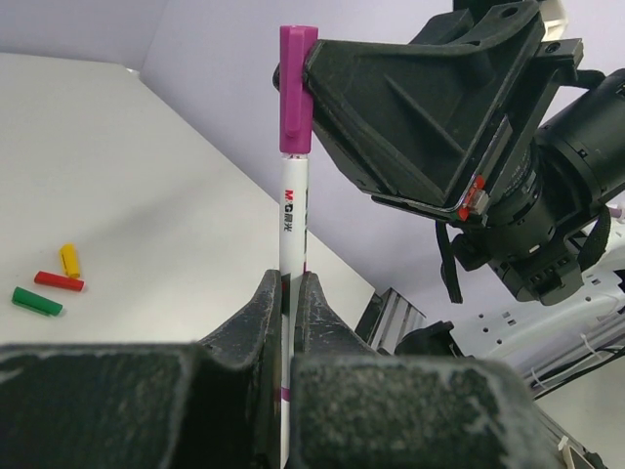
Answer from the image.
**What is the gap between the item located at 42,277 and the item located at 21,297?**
1.8 cm

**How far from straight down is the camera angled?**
62°

